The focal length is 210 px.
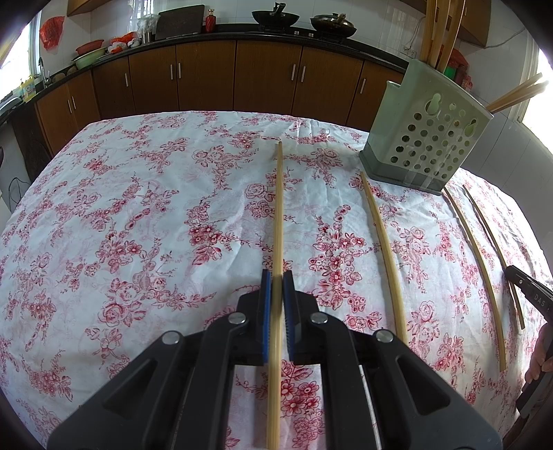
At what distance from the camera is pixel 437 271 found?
14.7 cm

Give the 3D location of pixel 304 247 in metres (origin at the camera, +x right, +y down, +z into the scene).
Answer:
(0.020, 0.015, 0.147)

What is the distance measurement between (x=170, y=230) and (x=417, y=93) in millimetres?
237

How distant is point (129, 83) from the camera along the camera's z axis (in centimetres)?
94.2

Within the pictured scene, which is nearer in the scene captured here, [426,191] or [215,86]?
[426,191]

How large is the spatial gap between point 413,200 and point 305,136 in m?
0.153

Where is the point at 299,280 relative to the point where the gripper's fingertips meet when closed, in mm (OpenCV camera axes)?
(15, 0, 1)

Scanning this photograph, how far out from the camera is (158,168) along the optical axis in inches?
7.21

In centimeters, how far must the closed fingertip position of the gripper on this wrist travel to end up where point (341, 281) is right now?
4.5

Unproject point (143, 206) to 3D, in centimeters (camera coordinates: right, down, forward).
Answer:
(-10.9, -1.6, 15.2)

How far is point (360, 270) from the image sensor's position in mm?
141

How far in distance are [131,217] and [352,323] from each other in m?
0.179

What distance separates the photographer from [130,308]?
10.1 cm

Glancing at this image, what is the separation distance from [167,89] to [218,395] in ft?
4.974

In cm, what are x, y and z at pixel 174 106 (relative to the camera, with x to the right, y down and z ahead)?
(-67.4, -79.5, 113.8)

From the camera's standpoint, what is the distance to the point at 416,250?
0.158 m

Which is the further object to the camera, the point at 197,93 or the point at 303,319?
the point at 197,93

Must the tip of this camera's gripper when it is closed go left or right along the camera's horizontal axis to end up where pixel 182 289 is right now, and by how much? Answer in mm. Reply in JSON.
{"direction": "left", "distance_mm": 56}

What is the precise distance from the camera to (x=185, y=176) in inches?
7.08

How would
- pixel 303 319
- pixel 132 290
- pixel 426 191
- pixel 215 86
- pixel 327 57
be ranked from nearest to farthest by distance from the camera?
pixel 303 319 → pixel 132 290 → pixel 426 191 → pixel 327 57 → pixel 215 86

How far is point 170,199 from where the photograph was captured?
16.0 centimetres

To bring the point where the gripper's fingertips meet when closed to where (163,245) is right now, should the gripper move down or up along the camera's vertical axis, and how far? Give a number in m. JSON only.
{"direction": "up", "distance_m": 0.021}

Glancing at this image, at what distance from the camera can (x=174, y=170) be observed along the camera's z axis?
7.21 inches

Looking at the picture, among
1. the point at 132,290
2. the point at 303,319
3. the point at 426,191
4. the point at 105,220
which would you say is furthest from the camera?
the point at 426,191

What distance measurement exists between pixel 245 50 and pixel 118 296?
4.272 ft

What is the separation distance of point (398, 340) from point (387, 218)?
14.2 centimetres

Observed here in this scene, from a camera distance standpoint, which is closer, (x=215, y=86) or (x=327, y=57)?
(x=327, y=57)
